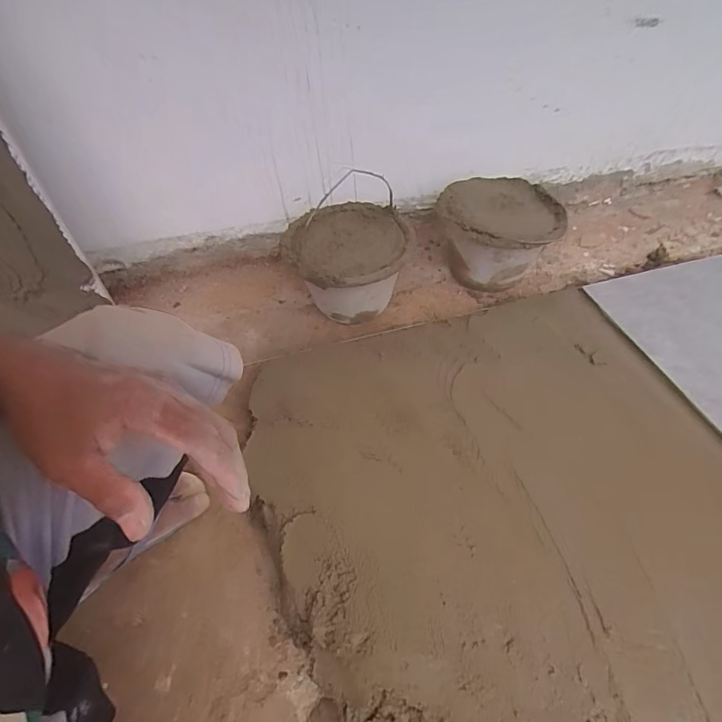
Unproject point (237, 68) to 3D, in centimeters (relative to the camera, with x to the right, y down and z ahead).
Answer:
(-22.0, -52.2, 75.4)

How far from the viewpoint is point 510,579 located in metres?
0.537

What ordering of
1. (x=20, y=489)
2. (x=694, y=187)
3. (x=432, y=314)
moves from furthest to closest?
(x=694, y=187), (x=432, y=314), (x=20, y=489)

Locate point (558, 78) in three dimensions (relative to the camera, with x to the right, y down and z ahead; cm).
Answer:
(40.4, -57.8, 86.4)

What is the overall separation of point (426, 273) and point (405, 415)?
0.433 meters

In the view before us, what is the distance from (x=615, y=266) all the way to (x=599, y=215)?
8.91 inches

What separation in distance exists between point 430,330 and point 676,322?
45.3cm

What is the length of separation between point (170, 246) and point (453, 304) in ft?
2.113

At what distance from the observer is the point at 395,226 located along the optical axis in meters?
0.836

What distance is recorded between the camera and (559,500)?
0.591 meters

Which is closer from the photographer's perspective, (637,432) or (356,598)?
(356,598)

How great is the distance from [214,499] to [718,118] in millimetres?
1466

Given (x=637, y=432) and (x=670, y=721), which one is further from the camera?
(x=637, y=432)

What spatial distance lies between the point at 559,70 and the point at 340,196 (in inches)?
19.80

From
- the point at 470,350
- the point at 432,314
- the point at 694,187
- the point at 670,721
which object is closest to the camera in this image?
the point at 670,721

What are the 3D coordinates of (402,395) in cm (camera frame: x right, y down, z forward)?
(7.1, 5.9, 72.2)

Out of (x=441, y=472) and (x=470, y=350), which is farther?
(x=470, y=350)

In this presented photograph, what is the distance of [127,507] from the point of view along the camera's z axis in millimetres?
230

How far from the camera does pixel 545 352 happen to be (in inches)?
30.38

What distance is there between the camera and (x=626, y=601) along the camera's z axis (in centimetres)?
51.3

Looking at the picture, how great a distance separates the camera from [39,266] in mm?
755

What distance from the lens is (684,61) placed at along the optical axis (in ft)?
3.067

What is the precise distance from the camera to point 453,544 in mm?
571
